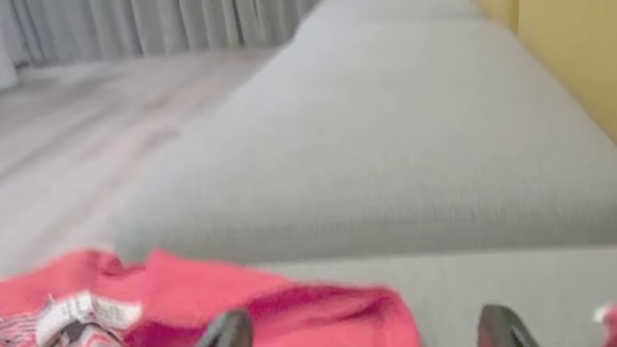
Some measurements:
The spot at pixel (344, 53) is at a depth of 111cm.
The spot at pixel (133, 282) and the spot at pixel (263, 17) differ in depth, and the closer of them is the spot at pixel (133, 282).
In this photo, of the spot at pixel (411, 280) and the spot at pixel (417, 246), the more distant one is the spot at pixel (417, 246).
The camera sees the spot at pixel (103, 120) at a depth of 236cm.
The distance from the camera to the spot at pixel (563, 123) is 66cm.
